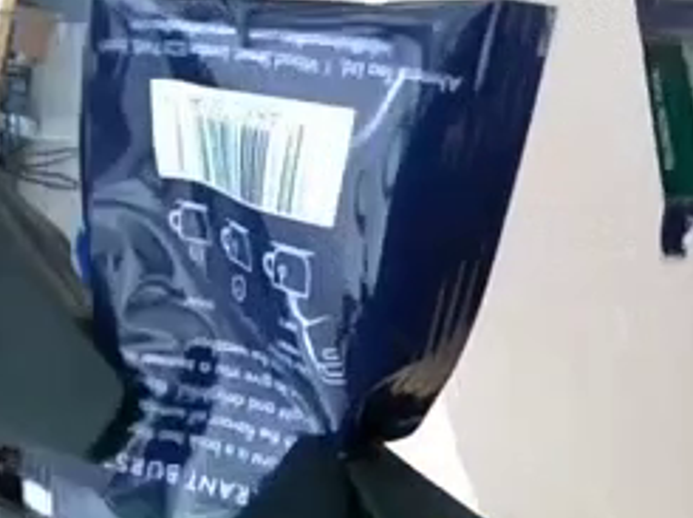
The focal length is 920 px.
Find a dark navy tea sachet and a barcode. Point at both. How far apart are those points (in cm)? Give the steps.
Dark navy tea sachet: pixel (295, 205), depth ≈ 9.9 cm
Barcode: pixel (250, 151), depth ≈ 10.0 cm
Difference in the image plane ≈ 0.8 cm
Depth difference = 10.0 - 9.9 = 0.1 cm
Total distance = √(difference in the image plane² + depth difference²) = √(0.8² + 0.1²) = 0.8 cm
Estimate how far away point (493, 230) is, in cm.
9.9
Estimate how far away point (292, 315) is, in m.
0.102
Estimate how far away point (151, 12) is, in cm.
10.2
